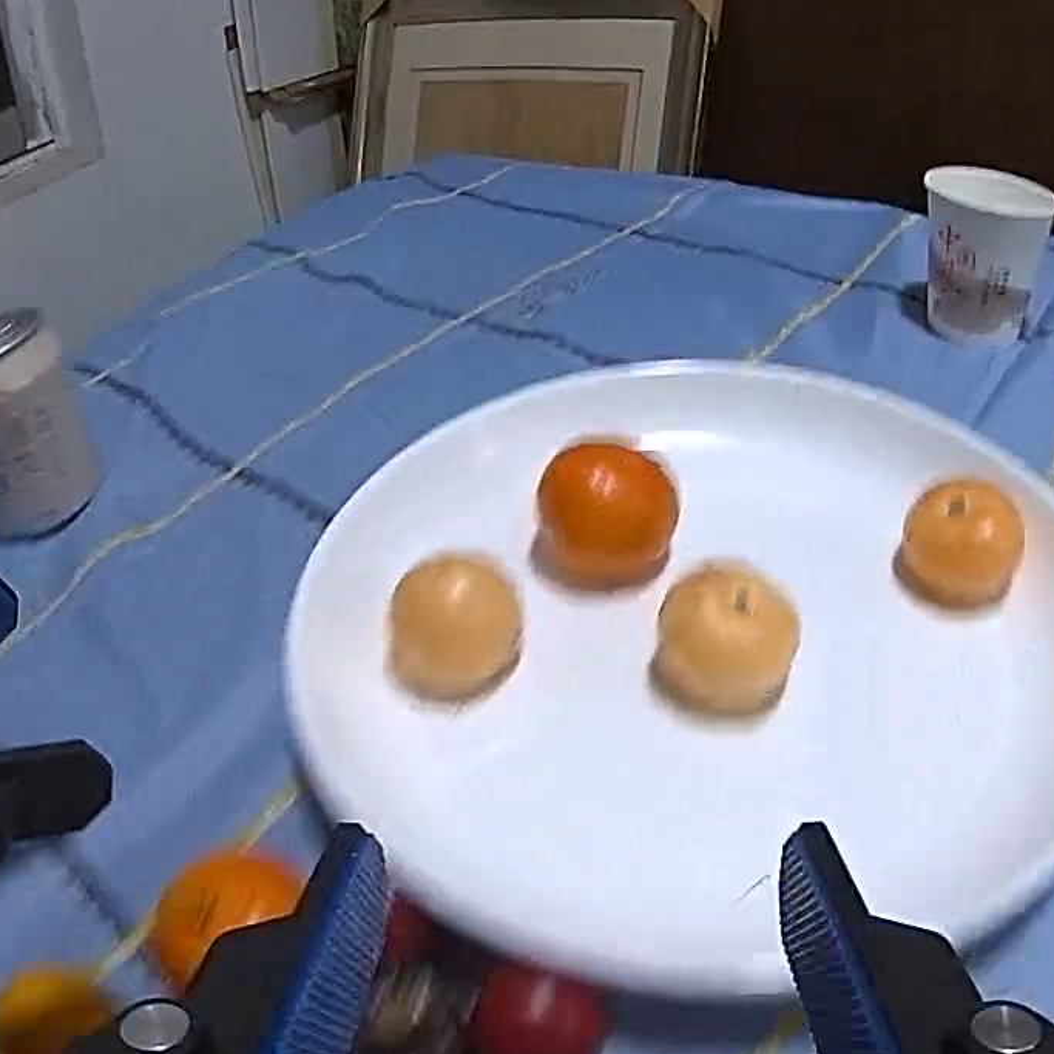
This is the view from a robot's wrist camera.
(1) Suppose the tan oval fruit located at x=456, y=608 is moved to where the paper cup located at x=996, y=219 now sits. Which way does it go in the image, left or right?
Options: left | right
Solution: right
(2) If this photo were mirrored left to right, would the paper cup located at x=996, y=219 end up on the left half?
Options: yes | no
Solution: yes
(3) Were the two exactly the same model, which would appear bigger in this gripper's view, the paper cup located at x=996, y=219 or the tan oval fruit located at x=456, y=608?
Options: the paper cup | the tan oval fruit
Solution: the tan oval fruit
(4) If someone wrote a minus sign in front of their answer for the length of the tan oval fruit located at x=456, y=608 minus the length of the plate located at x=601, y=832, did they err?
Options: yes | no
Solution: no
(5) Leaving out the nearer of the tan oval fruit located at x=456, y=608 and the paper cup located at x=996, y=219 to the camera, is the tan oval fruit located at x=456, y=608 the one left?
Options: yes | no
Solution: no
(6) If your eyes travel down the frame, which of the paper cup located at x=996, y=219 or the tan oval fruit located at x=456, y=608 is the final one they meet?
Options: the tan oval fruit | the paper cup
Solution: the tan oval fruit
